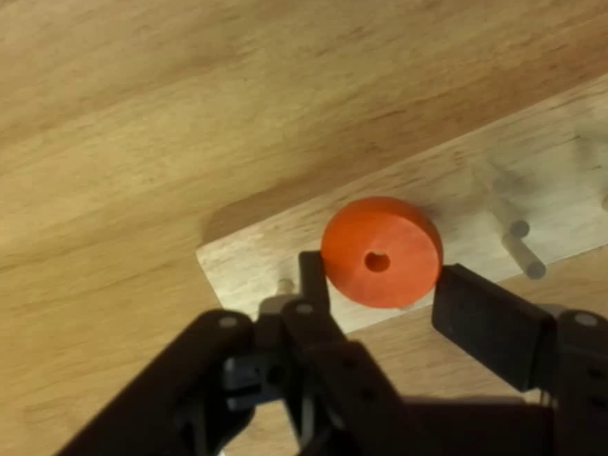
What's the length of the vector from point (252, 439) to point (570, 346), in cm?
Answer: Roughly 16.7 cm.
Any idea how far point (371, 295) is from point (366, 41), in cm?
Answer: It's about 8.7 cm.
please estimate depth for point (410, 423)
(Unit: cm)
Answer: Somewhere near 7.9 cm.
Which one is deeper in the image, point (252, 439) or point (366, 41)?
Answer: Point (252, 439), it's more distant.
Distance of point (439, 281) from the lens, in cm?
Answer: Point (439, 281) sits about 16.5 cm away.
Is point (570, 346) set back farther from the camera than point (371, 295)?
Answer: Nope
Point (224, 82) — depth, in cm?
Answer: Maybe 18.6 cm.
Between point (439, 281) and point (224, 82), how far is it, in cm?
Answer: Around 10.3 cm, point to point.
